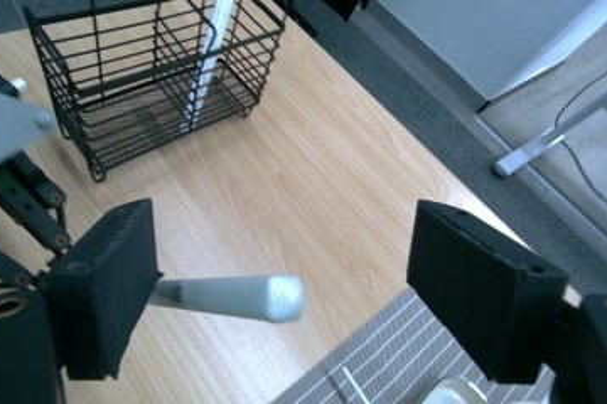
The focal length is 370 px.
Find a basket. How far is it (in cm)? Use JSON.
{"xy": [139, 91], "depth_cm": 41.8}
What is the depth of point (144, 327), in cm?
30.2
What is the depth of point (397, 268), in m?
0.383
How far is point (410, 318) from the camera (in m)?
0.357
